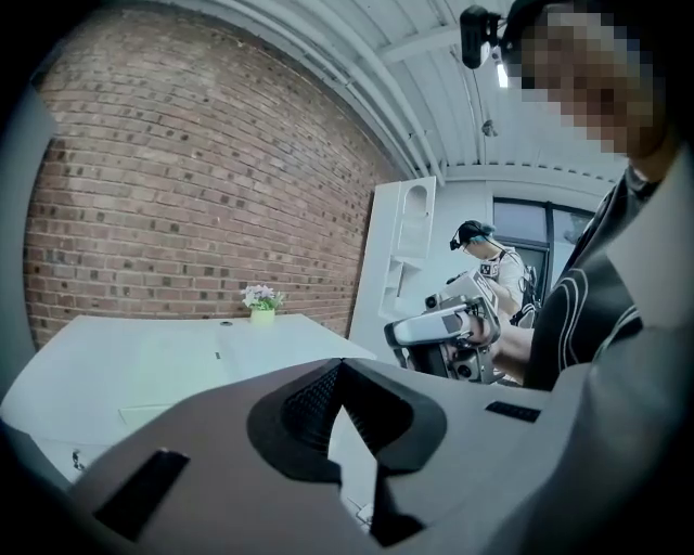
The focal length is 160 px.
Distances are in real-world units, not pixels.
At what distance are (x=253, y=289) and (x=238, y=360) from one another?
38.0cm

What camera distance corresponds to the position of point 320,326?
893mm

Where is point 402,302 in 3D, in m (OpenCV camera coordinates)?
(0.774, 0.350, 2.077)

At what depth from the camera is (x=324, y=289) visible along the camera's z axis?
1.240m

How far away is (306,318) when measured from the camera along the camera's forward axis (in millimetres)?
994

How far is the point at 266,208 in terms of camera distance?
0.813 m

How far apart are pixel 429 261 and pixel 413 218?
3.915ft

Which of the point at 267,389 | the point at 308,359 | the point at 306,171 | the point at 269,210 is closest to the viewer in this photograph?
the point at 267,389

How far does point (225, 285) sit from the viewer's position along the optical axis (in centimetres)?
71.7

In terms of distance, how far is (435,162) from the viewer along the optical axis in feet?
5.080

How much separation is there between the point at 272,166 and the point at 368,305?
3.998 ft

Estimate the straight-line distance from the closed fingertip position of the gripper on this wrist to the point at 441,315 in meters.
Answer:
0.104

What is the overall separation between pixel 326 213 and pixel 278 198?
38.3cm

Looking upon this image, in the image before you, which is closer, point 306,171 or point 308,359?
point 308,359

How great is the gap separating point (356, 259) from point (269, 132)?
1.151m

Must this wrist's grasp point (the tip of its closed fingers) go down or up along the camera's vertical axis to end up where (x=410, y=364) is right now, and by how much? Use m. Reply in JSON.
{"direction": "down", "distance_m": 0.052}

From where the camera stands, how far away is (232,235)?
2.328 feet

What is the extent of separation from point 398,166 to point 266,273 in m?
2.090

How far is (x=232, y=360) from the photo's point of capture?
17.10 inches

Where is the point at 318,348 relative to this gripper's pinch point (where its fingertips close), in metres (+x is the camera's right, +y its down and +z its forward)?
(-0.116, 0.248, 0.536)

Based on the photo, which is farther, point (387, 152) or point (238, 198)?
point (387, 152)

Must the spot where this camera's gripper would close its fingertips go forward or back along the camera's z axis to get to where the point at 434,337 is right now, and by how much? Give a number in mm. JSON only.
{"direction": "forward", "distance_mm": 32}

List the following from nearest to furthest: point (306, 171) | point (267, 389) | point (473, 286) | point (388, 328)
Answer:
point (267, 389), point (388, 328), point (473, 286), point (306, 171)

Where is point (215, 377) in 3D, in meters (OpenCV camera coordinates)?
(-0.352, 0.277, 0.334)

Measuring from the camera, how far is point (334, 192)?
3.791 ft

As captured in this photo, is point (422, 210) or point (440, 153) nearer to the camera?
point (422, 210)

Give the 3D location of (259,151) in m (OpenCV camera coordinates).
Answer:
(-0.460, -0.685, 0.703)
